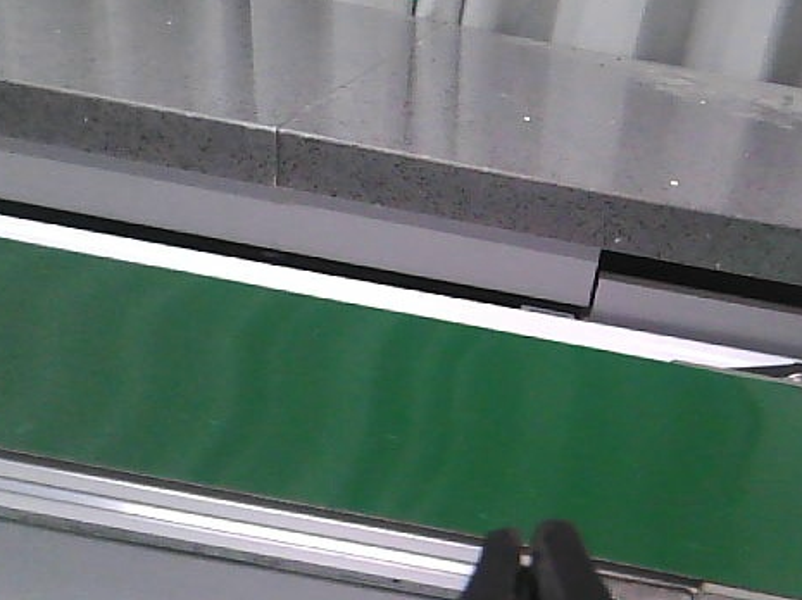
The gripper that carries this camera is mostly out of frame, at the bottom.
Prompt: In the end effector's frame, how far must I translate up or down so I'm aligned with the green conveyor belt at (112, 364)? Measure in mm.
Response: down: 48

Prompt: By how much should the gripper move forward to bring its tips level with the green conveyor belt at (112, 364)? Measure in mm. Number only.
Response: 213

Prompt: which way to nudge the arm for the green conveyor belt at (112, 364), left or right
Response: left

